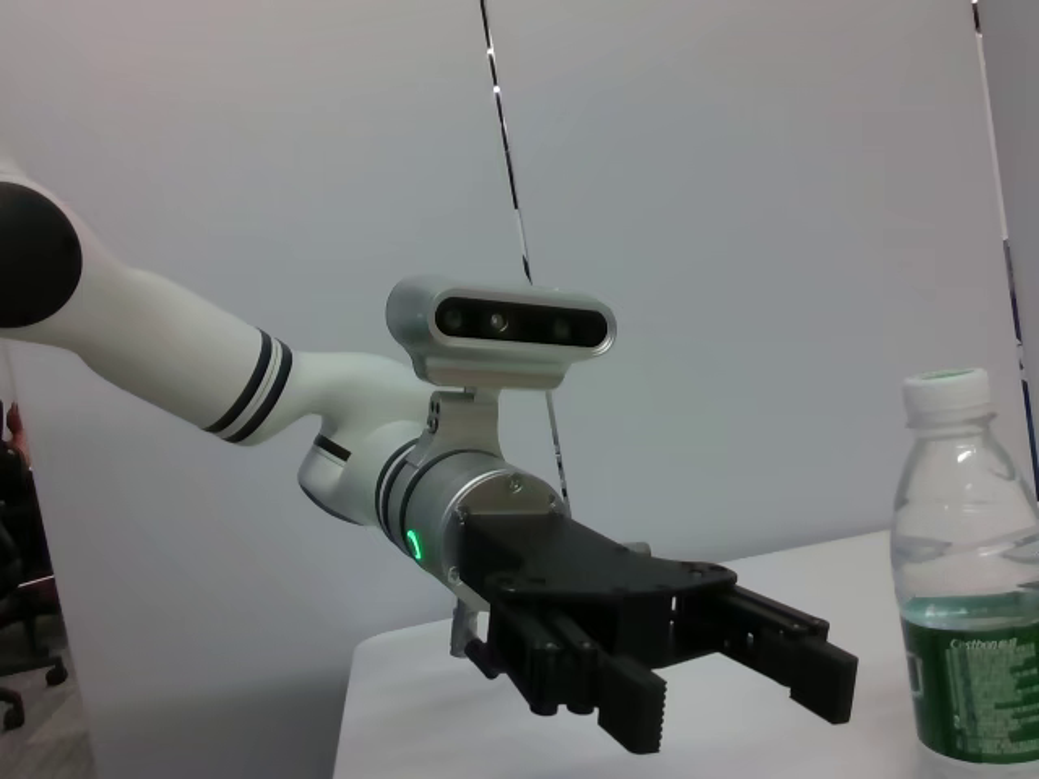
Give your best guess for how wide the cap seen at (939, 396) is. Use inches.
0.9 inches
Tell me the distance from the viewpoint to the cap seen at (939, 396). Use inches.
15.1 inches
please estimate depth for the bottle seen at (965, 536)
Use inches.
15.0 inches
